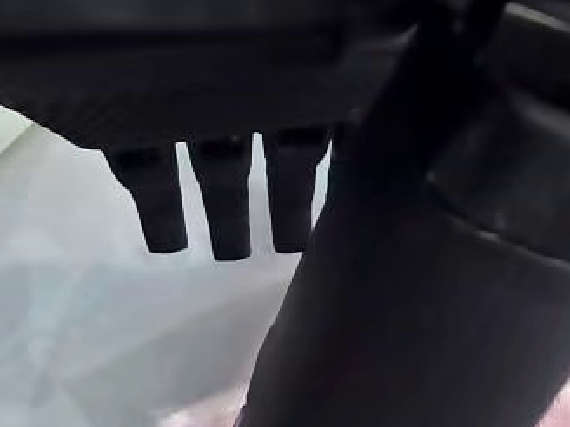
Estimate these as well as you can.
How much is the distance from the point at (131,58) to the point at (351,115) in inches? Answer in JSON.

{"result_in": 1.2}

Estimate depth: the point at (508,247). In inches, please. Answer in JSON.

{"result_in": 2.0}

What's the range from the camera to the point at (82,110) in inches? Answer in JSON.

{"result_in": 2.9}

